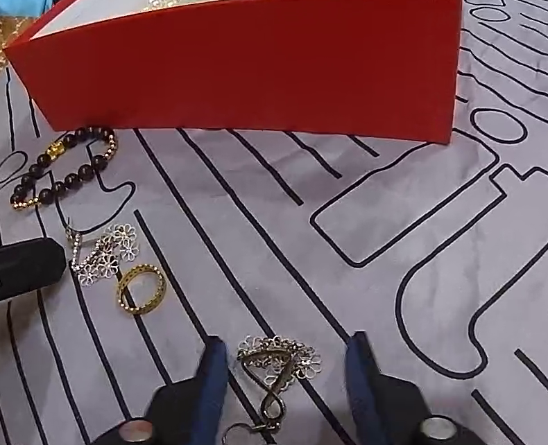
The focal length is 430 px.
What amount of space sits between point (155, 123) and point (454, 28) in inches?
5.85

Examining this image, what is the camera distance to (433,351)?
0.391 ft

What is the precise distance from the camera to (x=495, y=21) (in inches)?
8.63

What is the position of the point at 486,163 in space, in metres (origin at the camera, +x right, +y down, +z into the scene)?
(0.084, -0.024, 0.154)

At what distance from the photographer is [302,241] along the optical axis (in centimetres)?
15.3

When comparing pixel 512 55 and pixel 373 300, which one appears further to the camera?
pixel 512 55

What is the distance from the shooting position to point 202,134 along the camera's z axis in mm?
201

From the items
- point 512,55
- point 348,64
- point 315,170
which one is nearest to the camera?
point 348,64

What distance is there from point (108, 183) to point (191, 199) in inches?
1.97

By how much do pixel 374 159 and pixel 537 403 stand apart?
0.357 ft

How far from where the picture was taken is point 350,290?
13.8 cm

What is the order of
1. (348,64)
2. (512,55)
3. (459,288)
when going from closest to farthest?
1. (459,288)
2. (348,64)
3. (512,55)

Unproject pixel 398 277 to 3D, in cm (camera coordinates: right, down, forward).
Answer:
(4.1, 1.8, 13.6)

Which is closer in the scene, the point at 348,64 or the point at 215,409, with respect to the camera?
the point at 215,409

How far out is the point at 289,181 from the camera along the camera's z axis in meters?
0.170

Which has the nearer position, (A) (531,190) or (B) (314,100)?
(A) (531,190)

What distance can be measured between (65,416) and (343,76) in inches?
6.37

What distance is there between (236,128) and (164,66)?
0.146 feet

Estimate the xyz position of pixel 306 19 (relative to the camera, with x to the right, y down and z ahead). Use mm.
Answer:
(11, -71, 138)

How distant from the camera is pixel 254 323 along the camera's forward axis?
0.455 ft

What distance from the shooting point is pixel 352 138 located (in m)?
0.178

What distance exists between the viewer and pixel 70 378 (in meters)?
0.139

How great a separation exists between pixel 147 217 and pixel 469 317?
0.130 metres
